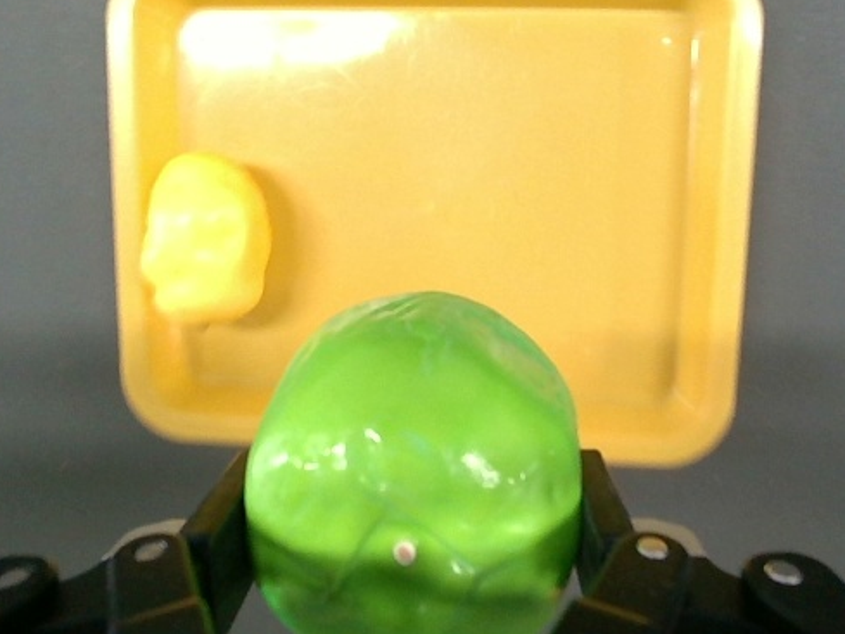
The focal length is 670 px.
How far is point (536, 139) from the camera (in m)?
0.363
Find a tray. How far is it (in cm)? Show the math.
Position in the image: (505, 126)
Endpoints: (115, 198), (749, 207)
Apparent span = sqrt((749 - 115)^2 + (207 - 198)^2) = 634 px
Actual span: about 32.6 cm
Distance = focal length * actual span / apparent span = 670 * 32.6 / 634 = 34.5 cm
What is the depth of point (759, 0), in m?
0.348
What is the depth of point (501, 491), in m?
0.124
